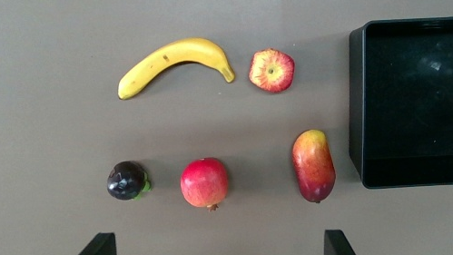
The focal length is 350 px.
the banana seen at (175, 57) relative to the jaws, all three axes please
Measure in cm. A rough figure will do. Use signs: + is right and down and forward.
-10, -10, +39
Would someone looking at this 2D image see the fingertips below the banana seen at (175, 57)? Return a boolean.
True
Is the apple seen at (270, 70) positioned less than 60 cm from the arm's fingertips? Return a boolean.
True
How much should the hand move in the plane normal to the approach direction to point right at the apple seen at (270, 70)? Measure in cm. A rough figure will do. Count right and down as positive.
+5, -8
